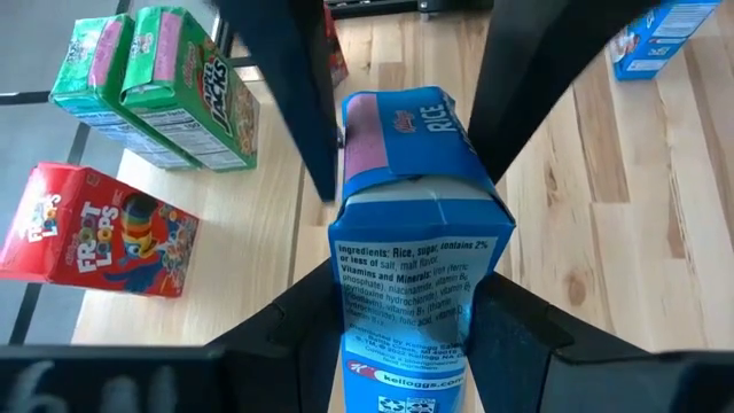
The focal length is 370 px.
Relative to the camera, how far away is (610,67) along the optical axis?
47.2 cm

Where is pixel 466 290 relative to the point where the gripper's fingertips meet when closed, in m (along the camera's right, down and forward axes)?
(0.013, 0.000, -0.022)

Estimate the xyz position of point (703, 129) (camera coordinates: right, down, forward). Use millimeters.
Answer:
(389, -94, 428)

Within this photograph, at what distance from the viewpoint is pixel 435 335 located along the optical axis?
92 millimetres

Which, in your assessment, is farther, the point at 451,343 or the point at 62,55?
the point at 62,55

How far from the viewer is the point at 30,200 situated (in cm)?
22.1

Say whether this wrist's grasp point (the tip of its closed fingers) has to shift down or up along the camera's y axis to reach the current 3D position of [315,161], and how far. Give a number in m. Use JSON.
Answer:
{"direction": "up", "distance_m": 0.033}

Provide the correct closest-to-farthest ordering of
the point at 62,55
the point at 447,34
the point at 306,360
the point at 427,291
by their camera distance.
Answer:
1. the point at 306,360
2. the point at 427,291
3. the point at 447,34
4. the point at 62,55

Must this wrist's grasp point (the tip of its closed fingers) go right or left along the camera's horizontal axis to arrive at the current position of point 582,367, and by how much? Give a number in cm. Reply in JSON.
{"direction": "right", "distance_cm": 1.9}

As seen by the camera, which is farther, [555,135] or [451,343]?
[555,135]

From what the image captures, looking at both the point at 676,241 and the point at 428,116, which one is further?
the point at 676,241

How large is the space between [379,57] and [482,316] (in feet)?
1.705

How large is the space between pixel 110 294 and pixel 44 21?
8.336ft

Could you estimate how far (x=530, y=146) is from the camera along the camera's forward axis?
18.08 inches

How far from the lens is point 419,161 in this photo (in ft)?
0.277

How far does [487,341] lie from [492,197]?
3.1 centimetres

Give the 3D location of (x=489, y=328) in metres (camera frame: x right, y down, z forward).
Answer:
(0.026, 0.025, 0.079)

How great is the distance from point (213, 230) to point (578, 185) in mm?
402

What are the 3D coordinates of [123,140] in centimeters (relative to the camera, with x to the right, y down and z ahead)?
(-20.1, -5.7, 30.1)

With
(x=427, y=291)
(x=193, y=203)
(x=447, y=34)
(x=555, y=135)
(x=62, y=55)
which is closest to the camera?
(x=427, y=291)

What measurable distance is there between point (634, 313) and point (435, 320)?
0.402 m

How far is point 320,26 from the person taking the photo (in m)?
0.097

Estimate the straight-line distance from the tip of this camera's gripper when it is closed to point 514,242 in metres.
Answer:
0.355

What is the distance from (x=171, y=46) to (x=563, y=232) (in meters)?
0.417

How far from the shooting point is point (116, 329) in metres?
0.320

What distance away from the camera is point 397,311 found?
0.087 m

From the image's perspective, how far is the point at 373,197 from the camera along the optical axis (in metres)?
0.077
